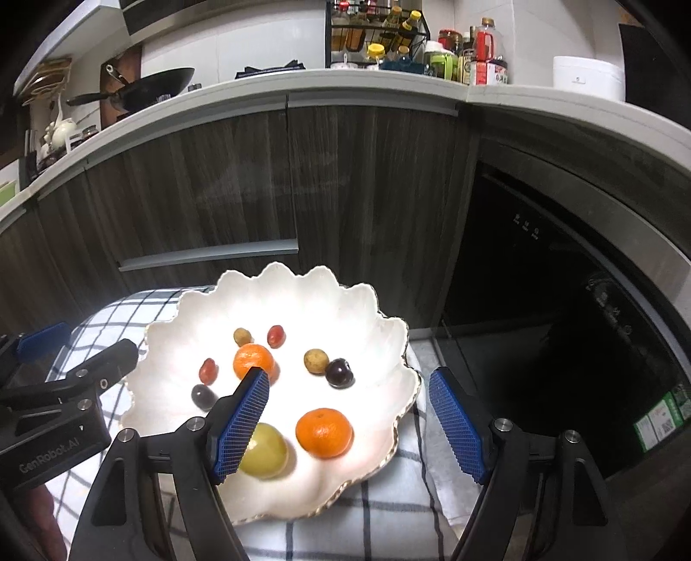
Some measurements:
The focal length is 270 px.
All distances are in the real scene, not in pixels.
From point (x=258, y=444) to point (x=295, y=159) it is 51.7 cm.
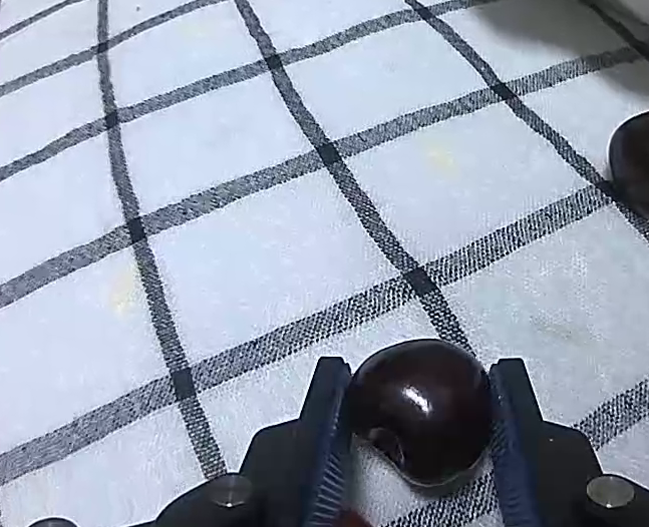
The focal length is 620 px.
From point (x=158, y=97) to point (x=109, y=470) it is 13.0 cm.
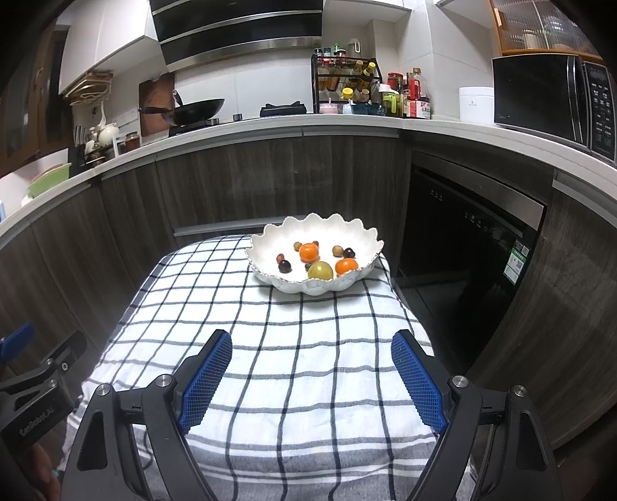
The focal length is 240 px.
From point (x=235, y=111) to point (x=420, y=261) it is 125.1 cm.
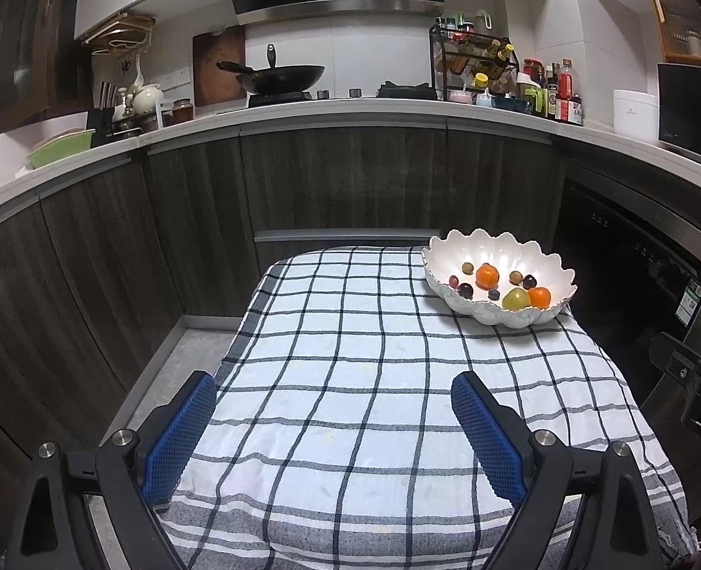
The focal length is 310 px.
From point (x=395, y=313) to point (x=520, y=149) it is 69.0 cm.
